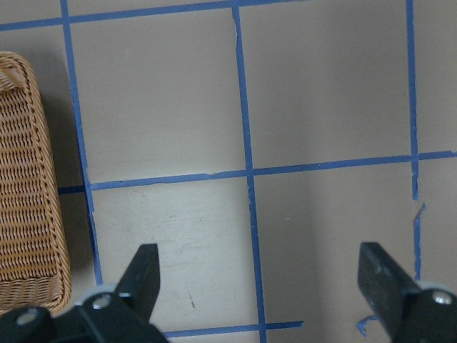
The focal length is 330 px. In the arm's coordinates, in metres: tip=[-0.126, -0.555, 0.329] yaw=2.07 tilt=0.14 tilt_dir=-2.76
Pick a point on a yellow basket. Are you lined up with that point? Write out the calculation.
Yellow basket: pixel (33, 254)
Where the gripper would land: (244, 181)
Offset right in the image: about -0.300 m
Offset up in the image: about -0.099 m
Image right, in the arm's axes = (cos(yaw), sin(yaw)) = (cos(2.07), sin(2.07)) = (-0.479, 0.878)
Image up, in the arm's axes = (-sin(yaw), cos(yaw)) = (-0.878, -0.479)
Move = offset right * image right + offset up * image up = -0.300 * (-0.479, 0.878) + (-0.099) * (-0.878, -0.479) = (0.231, -0.216) m
New position = tip + move = (-0.126, -0.555) + (0.231, -0.216) = (0.105, -0.771) m
Distance to move = sqrt(0.231^2 + (-0.216)^2) = 0.316 m
Lined up (within 0.02 m)? 0.316 >= 0.02, so no
